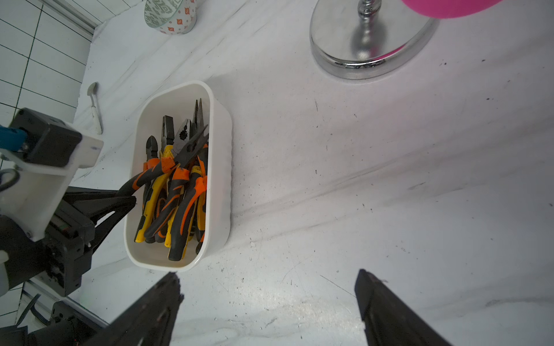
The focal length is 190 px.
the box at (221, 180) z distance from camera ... 10.5 inches
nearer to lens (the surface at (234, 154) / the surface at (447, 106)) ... the surface at (447, 106)
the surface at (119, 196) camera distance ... 8.8 inches
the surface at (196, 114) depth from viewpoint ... 12.1 inches
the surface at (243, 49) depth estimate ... 13.4 inches
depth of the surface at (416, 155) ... 8.2 inches
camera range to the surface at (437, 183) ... 7.7 inches
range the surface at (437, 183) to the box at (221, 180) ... 9.7 inches
